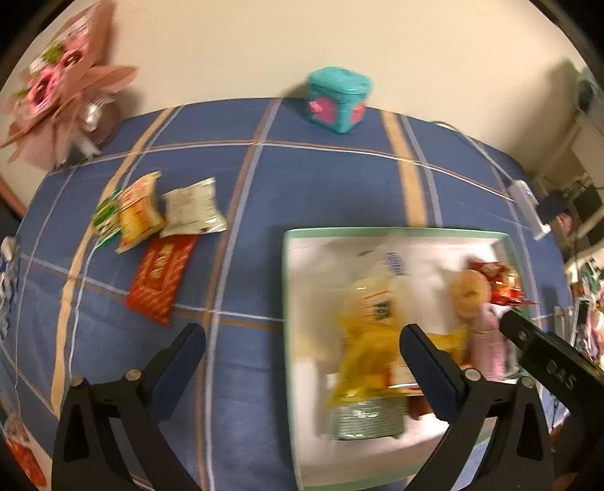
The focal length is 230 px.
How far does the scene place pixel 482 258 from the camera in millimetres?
230

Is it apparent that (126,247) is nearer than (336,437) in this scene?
No

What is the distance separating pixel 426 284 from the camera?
0.213 m

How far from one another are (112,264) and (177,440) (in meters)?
0.205

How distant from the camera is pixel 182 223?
205mm

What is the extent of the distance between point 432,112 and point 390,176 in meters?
0.242

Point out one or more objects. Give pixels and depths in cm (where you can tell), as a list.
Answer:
- red packet (162, 278): 19.7 cm
- tray (289, 287)
- pale packet (194, 208): 21.5 cm
- yellow packet (138, 212): 19.8 cm
- blue checked cloth (332, 189): 25.5 cm
- yellow bread pack (368, 351): 13.0 cm

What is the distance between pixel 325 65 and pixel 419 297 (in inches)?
15.18

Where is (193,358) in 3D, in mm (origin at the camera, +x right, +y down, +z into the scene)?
(-47, 43, 87)

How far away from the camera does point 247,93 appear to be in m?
0.344

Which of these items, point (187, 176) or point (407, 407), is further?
point (187, 176)

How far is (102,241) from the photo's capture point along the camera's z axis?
0.209 m

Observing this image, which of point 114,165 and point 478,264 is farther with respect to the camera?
point 114,165

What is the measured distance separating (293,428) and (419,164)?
352 millimetres

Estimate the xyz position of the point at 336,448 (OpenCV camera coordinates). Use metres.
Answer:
(0.030, 0.162, 0.148)

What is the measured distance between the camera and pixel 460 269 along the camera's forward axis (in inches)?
8.74

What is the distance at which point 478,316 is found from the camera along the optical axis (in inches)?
6.59

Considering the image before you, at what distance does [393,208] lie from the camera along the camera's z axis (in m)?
0.250
